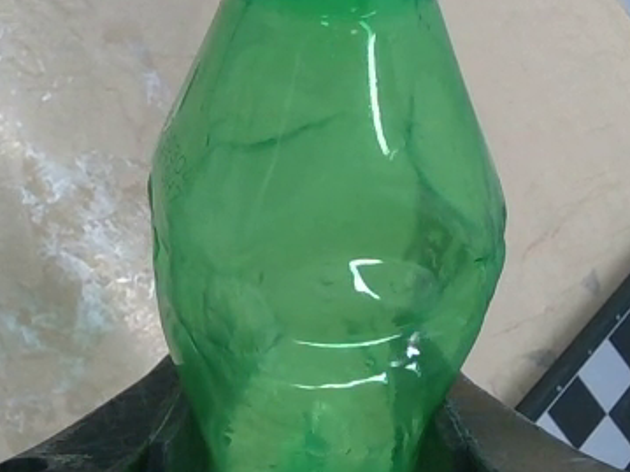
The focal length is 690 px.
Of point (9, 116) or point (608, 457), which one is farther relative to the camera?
point (608, 457)

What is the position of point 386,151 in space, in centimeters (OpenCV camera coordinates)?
(0.9, -1.0, 8.5)

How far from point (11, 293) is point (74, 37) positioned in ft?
0.47

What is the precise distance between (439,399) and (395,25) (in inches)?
2.10

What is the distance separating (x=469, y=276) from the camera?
94 millimetres

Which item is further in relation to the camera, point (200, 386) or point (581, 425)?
point (581, 425)

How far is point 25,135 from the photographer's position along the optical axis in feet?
1.20

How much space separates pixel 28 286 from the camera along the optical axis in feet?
1.16

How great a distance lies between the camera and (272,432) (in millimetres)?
94

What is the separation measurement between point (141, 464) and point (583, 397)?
16.78 inches

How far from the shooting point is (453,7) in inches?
18.89

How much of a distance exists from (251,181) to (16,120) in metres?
0.32

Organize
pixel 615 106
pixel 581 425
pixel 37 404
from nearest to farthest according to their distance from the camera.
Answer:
pixel 37 404
pixel 581 425
pixel 615 106

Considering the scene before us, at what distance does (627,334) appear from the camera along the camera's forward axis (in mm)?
468

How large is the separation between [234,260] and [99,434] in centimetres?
2.8

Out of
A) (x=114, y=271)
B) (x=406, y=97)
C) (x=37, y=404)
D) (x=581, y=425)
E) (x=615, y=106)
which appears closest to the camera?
(x=406, y=97)

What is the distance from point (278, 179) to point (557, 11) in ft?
1.63

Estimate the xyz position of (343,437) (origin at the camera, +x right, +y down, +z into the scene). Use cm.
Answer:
(0.4, 2.8, 9.4)

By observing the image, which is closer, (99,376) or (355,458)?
(355,458)

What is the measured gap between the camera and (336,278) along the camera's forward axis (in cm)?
8.6

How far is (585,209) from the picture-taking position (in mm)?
496

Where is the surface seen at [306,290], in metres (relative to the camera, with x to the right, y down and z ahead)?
(-0.001, 0.007, 0.086)

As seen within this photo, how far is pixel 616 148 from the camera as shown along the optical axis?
1.695 ft
